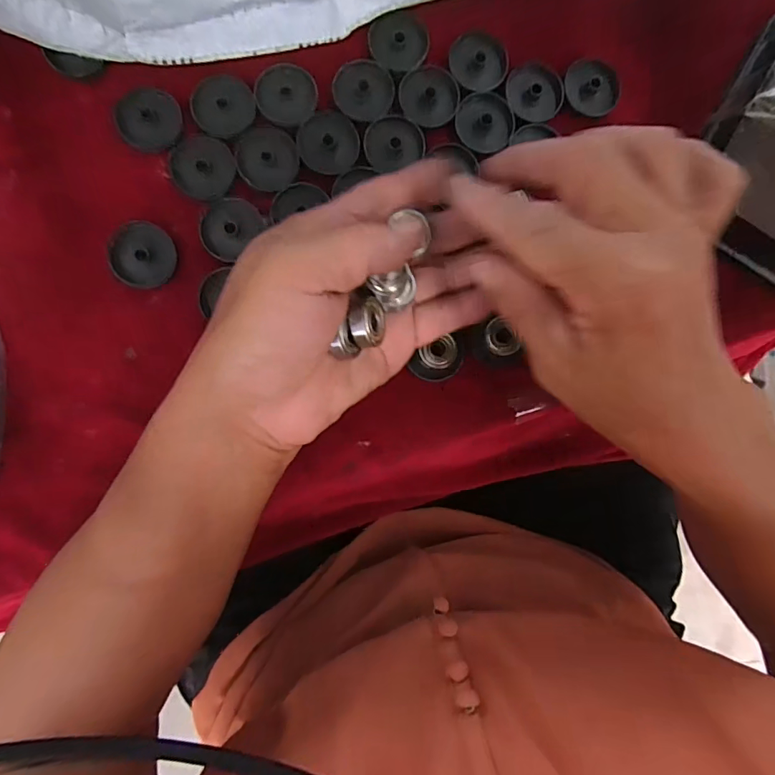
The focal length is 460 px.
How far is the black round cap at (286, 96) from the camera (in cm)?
24.4
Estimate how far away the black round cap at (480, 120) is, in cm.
25.4
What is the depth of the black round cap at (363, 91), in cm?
24.7
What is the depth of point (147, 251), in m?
0.23
